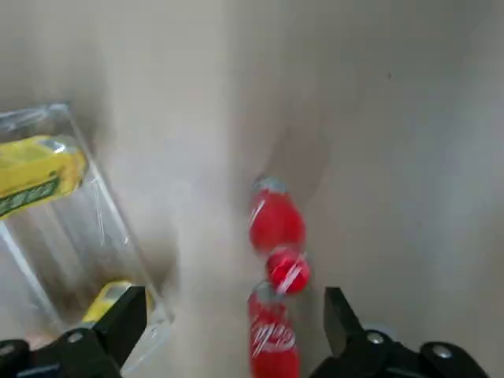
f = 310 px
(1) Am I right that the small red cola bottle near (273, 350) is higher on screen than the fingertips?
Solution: No.
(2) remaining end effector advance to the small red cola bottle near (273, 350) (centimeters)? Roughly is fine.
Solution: Around 13 centimeters to go.
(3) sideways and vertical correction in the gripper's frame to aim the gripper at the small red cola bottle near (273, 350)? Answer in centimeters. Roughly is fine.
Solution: You'd move 3 centimeters to the right and 12 centimeters down.
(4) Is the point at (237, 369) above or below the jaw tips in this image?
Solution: In the image, the point at (237, 369) is below the jaw tips.
